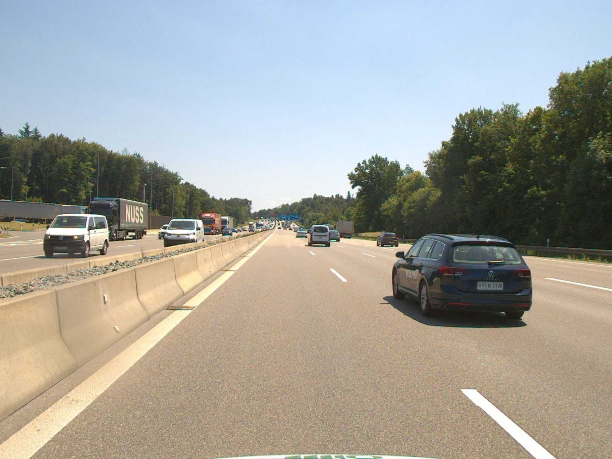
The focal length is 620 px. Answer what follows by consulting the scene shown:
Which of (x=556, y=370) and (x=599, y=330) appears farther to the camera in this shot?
(x=599, y=330)

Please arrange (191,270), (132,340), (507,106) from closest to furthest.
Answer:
(132,340) < (191,270) < (507,106)

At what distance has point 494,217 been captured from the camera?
242 feet

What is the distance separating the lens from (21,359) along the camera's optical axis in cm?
545

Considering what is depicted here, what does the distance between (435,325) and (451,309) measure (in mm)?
694

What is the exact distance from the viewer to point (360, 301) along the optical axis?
13.3 meters

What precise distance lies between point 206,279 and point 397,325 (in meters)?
8.49

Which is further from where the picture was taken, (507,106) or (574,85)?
(507,106)

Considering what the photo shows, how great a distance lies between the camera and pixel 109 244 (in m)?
32.1

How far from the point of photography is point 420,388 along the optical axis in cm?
607

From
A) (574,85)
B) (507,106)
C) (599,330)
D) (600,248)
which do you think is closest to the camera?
(599,330)

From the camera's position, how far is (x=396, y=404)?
550 centimetres

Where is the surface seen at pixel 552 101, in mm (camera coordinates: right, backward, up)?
(20434, -51281, 10083)

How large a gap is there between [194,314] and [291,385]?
5.01m

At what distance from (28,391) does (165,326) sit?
422 centimetres

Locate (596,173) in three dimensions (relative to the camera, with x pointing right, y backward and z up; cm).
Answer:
(2141, -4575, 397)

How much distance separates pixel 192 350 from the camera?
25.5 feet

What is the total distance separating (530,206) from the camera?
62.0 m

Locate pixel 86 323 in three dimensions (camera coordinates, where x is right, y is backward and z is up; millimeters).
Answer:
(-2600, -7295, -1062)

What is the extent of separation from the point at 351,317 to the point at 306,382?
4.69 metres

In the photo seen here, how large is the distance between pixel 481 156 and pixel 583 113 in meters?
21.3

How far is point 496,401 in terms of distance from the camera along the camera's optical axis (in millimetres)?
5606

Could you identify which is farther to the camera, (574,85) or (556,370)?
(574,85)
